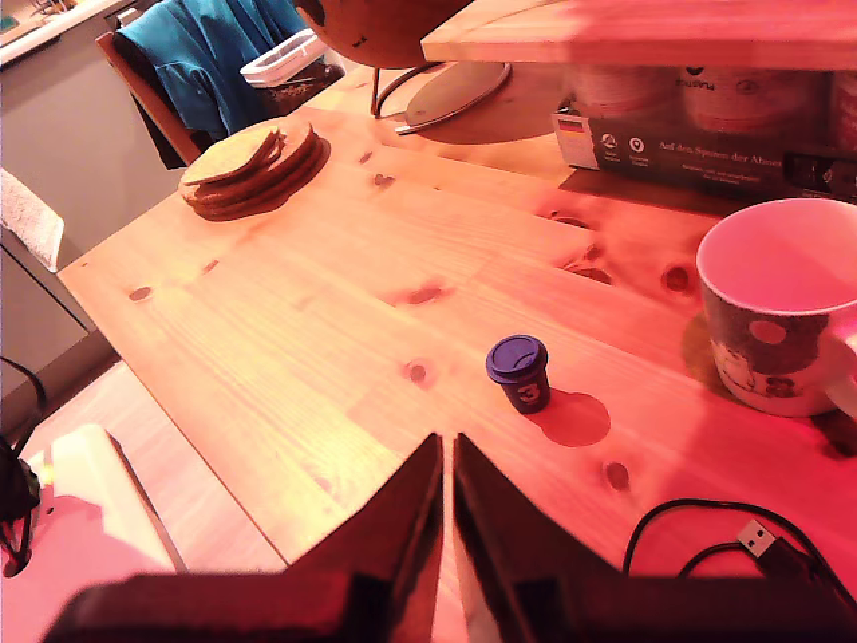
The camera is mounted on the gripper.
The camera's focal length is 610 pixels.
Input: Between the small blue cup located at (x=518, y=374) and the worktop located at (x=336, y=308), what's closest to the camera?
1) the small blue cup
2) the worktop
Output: 1
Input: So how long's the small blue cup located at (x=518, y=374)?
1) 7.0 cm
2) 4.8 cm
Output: 2
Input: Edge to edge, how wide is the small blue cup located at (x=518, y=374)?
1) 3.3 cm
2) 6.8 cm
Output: 1
